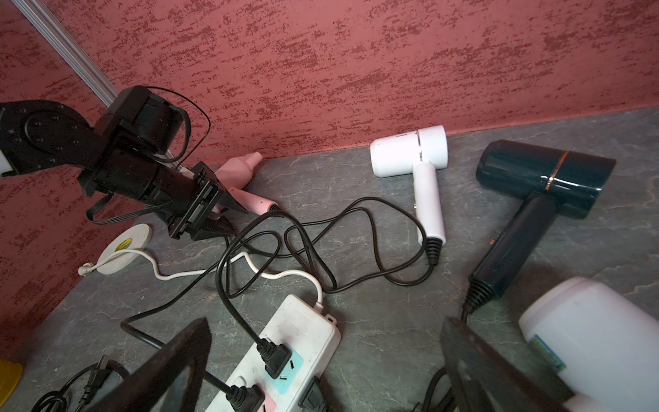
distance from fingertips to the pink blow dryer @ <245, 194>, in centimetres? A rough figure will do. Answer: 41
Quick one: lateral offset from the jaws to the white blow dryer @ <410, 153>, in centimetres? A rough figure will do. Positive means right. Answer: +13
what sideways move puts the gripper in line with the power strip @ <303, 331>, in centimetres? A rough figure will do. Count right as positive. Answer: -3
What's the horizontal offset of the dark blow dryer @ <541, 174> from the tool tip in this view, in centimetres? A rough figure will do. Positive means right. Answer: +25
